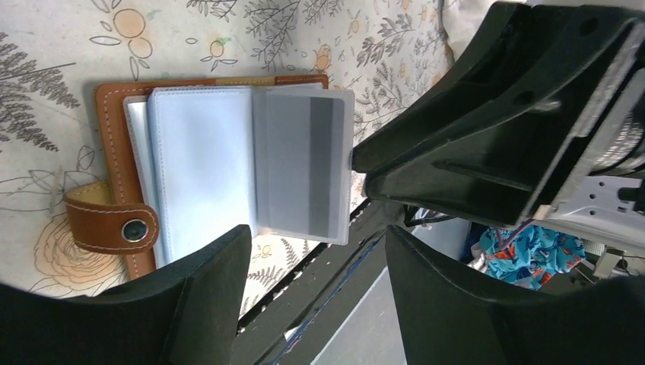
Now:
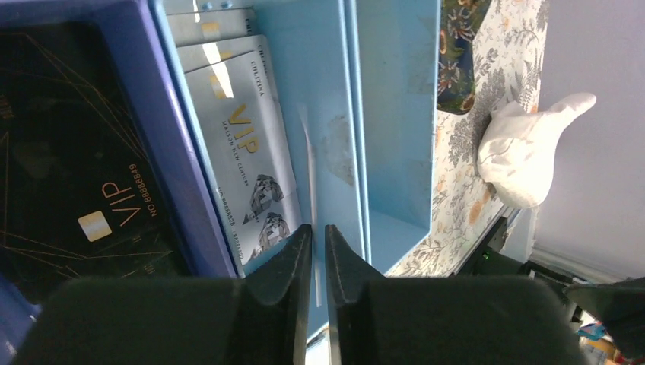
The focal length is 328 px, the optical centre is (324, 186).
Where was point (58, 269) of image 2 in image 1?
out of view
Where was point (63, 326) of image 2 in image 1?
on the gripper
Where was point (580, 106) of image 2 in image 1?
out of view
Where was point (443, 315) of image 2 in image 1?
on the gripper
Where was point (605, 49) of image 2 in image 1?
out of view
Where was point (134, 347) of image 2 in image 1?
on the gripper
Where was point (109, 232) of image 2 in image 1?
out of view
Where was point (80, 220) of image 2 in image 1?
out of view
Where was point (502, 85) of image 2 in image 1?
out of view
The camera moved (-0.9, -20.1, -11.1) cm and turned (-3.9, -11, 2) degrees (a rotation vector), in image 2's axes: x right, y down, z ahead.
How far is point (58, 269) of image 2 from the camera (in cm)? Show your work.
Same point in image 1: out of view, so can't triangulate
Estimated depth: about 12.7 cm
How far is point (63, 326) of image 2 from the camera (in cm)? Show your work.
Same point in image 1: it moves with the camera, so can't triangulate
Estimated depth: about 3.0 cm
